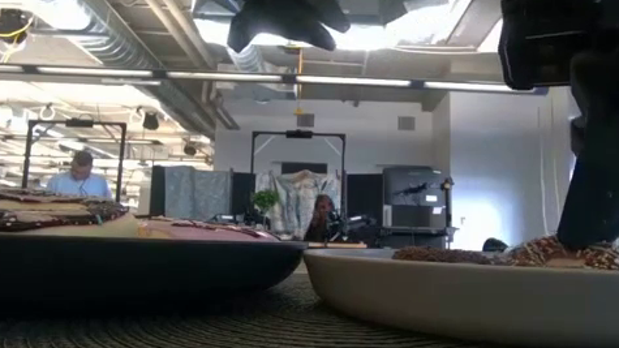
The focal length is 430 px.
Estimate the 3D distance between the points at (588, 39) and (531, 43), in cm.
2.6
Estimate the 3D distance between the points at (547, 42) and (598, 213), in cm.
9.7
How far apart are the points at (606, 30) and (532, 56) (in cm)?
4.2
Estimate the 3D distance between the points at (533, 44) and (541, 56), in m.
0.011
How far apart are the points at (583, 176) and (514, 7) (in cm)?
9.8
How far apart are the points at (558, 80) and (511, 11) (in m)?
0.053
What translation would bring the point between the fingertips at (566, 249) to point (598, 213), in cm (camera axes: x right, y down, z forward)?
0.4, -1.7, -1.8
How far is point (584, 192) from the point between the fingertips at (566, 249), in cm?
3.0
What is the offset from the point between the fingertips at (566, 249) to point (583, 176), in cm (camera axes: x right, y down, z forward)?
0.0, -3.3, -1.3
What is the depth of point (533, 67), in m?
0.241
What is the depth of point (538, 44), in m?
0.224
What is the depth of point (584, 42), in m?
0.214
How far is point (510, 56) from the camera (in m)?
0.238
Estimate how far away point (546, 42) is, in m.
0.221
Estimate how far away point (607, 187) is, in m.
0.176
